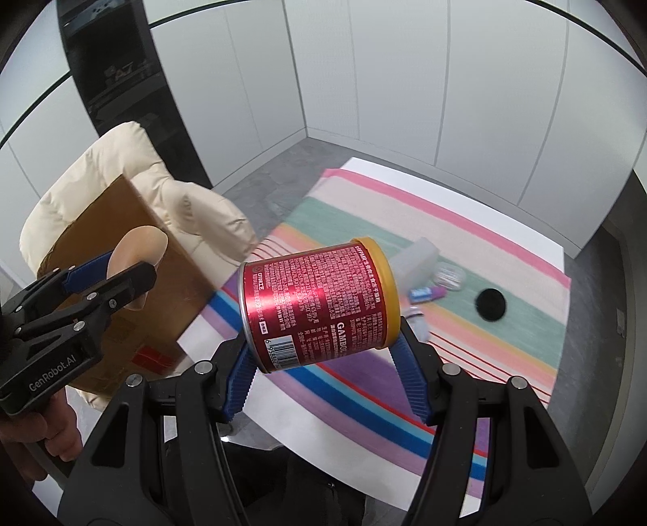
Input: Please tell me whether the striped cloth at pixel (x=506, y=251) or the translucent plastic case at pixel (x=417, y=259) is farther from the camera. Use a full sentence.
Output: Given the striped cloth at pixel (x=506, y=251) and the translucent plastic case at pixel (x=417, y=259), the farther one from the lens is the striped cloth.
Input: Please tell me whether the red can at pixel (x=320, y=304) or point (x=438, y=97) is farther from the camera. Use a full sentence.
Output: Given the red can at pixel (x=320, y=304) and point (x=438, y=97), the farther one from the lens is point (x=438, y=97).
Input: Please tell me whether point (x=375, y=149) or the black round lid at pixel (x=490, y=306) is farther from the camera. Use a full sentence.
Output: Given point (x=375, y=149) and the black round lid at pixel (x=490, y=306), the farther one from the lens is point (x=375, y=149).
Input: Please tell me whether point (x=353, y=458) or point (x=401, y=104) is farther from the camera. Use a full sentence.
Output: Given point (x=353, y=458) and point (x=401, y=104), the farther one from the lens is point (x=401, y=104).
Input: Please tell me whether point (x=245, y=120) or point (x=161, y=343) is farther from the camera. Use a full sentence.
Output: Given point (x=245, y=120) and point (x=161, y=343), the farther one from the lens is point (x=245, y=120).
